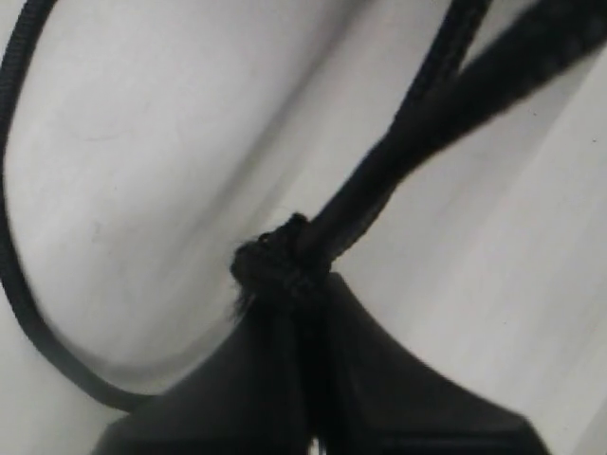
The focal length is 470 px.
Roughly how much farther back than the surface at [290, 303] is the surface at [229, 218] (inches)? 3.6 in
Find the real distance, not the image one, between the surface at [229, 218] and the surface at [290, 303]. Report lengths in inches. 3.8 in
How much farther off is the surface at [401, 317] than the surface at [58, 432] (inches)? 1.6 in
As seen in the photo, which lies farther from the camera: the surface at [592, 285] or the surface at [410, 14]? the surface at [592, 285]
Let me know the depth of the surface at [18, 118]. Report lengths in inches. 6.6 in
What distance is there between the surface at [410, 14] and the surface at [18, 118] (inches)? 6.4 in
How far is the surface at [58, 432] located from the surface at [401, 317] (inches)? 6.0 in
